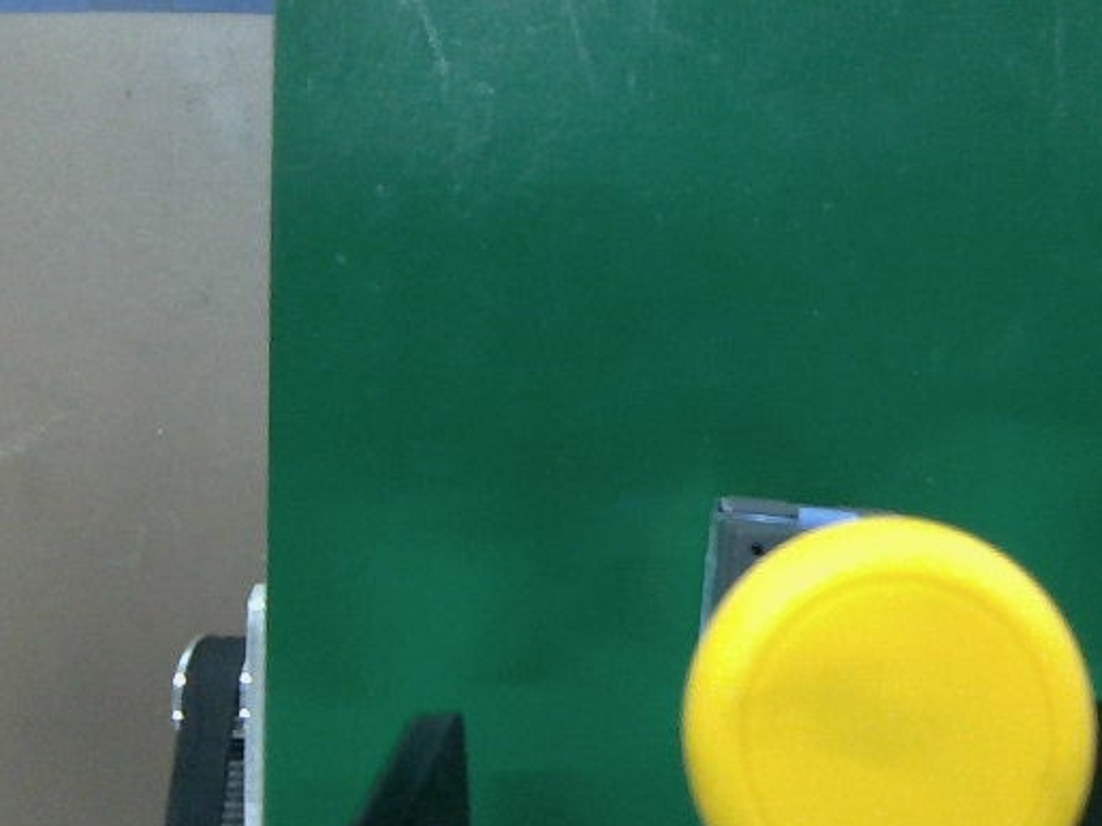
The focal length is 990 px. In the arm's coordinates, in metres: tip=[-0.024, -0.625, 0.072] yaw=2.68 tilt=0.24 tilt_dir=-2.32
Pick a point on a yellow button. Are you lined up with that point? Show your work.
Yellow button: pixel (889, 713)
Going straight down, the gripper lands at: (762, 730)
Gap right in the image ≈ 0.012 m
Gap up in the image ≈ 0.009 m
Image right, in the arm's axes = (cos(yaw), sin(yaw)) = (cos(2.68), sin(2.68)) = (-0.895, 0.445)
Image up, in the arm's axes = (-sin(yaw), cos(yaw)) = (-0.445, -0.895)
Move = gap right × image right + gap up × image up = 0.012 × (-0.895, 0.445) + 0.009 × (-0.445, -0.895) = (-0.015, -0.003) m
Goal = tip + move = (-0.024, -0.625) + (-0.015, -0.003) = (-0.039, -0.628) m
Distance to move = √((-0.015)² + (-0.003)²) = 0.015 m
Lined up (within 0.02 m)? 0.015 < 0.02, so yes
